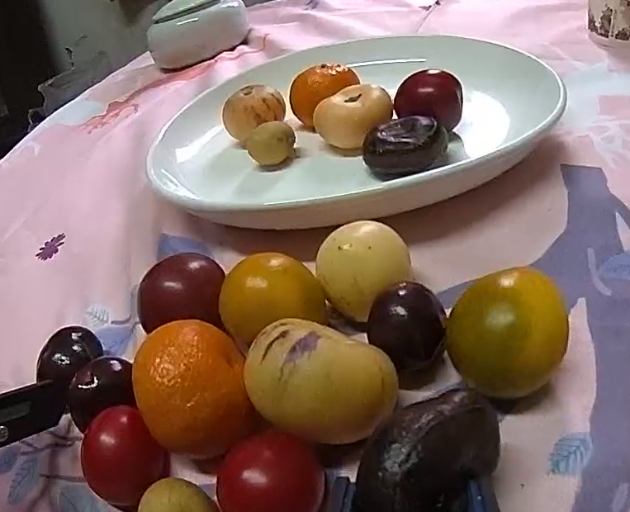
(1) Range to the spot at [429, 448] in centimeters?
Solution: 10.5
(2) Compared with the spot at [183, 114], is the spot at [416, 406] closer to the camera?
Solution: Yes
(3) The dark fruit at [428, 483] is how far from the camera in centimeters?
Solution: 10.1
(4) How far apart, point to point, are the dark fruit at [428, 483] and the spot at [183, 114] in centimeters?
Solution: 32.0
(5) the depth at the spot at [58, 35] in centimeters?
Solution: 151.8
(6) Do you think the spot at [599, 495] or the spot at [241, 158] is closer to the camera?
Solution: spot at [599, 495]
(7) Kindly provide the distance between the spot at [512, 14] and the spot at [429, 448]. (in centimeters)
Solution: 57.1
(8) The spot at [512, 14]: more than 39 centimeters from the lens or not?
Solution: Yes
